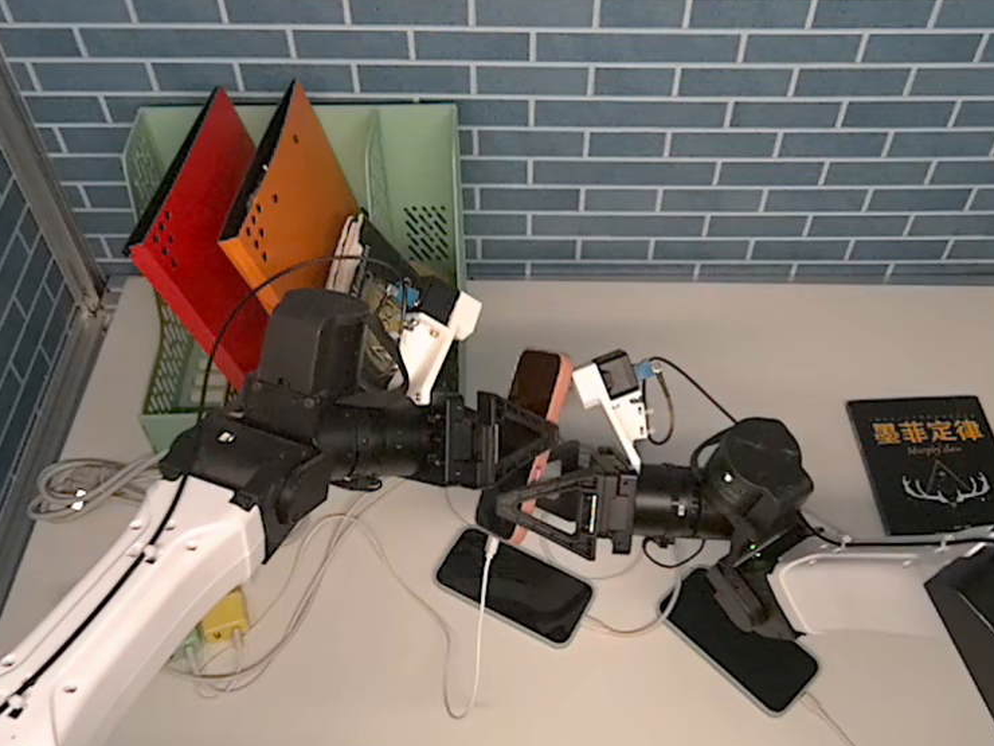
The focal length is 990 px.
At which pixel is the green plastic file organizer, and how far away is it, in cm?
(404, 172), 107.5 cm
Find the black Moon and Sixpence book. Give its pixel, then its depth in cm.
(388, 278), 99.9 cm
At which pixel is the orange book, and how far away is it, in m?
(294, 202), 0.903 m
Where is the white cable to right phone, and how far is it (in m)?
(806, 694), 0.898 m
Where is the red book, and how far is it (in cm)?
(211, 195), 87.8 cm
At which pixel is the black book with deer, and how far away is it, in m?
(930, 461), 1.055 m
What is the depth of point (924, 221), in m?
1.20
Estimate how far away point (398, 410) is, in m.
0.69
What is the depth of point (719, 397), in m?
0.87
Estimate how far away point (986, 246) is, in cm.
124.0
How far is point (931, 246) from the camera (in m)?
1.24
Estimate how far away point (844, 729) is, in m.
0.88
